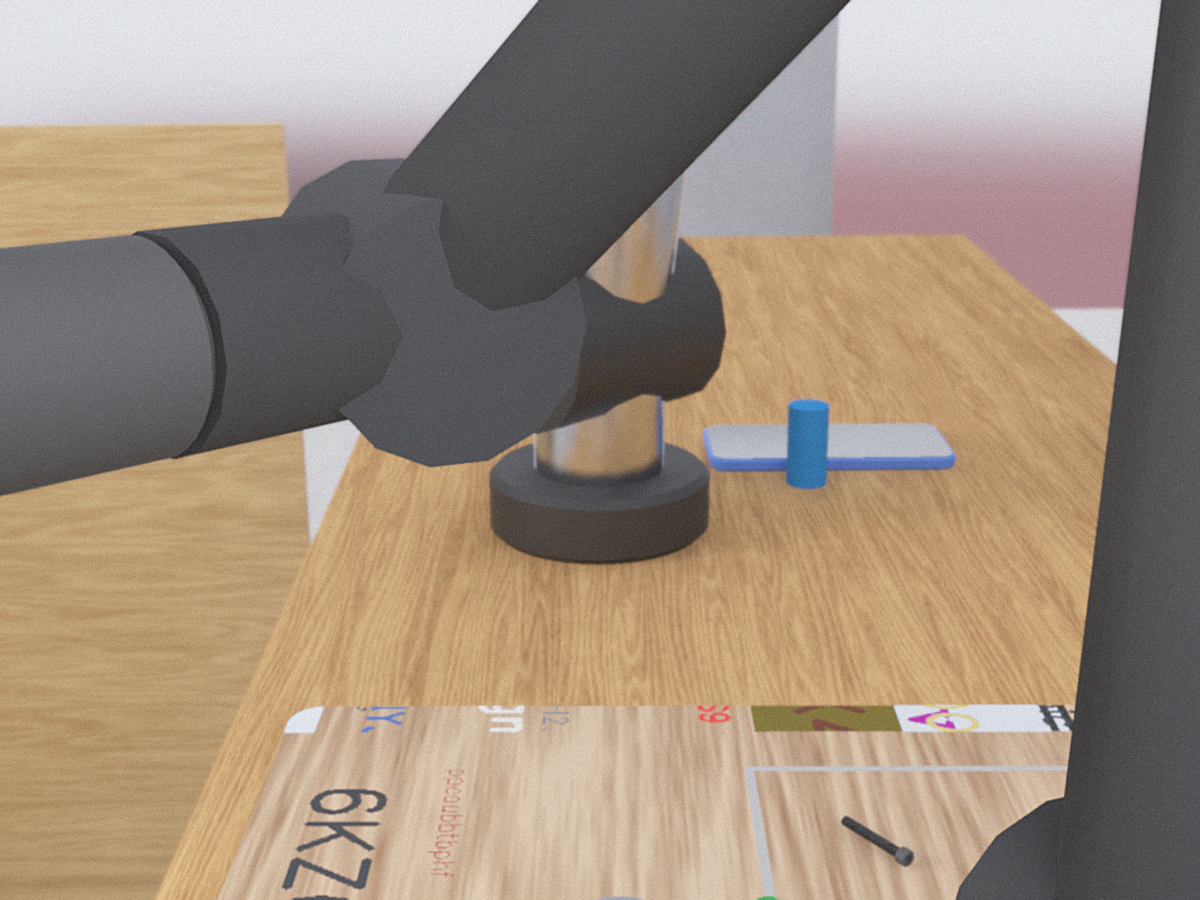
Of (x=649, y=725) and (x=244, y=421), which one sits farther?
(x=649, y=725)

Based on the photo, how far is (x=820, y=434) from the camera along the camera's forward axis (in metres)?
0.948

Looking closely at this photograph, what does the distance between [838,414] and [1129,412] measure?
81.9 cm

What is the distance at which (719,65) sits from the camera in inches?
12.10

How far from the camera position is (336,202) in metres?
0.363

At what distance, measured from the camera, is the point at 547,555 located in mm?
848

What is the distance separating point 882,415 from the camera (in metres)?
1.097

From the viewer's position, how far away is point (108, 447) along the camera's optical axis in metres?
0.298

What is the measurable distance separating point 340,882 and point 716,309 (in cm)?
39.6

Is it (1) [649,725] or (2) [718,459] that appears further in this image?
(2) [718,459]

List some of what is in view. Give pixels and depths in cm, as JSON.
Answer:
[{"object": "phone", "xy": [842, 448], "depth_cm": 100.3}]

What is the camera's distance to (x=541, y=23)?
32.0 centimetres

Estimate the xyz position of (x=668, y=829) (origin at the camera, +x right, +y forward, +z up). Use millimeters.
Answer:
(25, 599, -139)

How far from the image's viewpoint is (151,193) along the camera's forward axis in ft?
4.713

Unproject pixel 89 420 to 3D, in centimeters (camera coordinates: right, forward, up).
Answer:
(-9.0, 29.0, 0.5)

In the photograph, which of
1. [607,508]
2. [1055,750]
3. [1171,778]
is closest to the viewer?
[1171,778]

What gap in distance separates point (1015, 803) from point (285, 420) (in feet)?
1.263

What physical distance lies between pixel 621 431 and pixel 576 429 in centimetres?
2.3
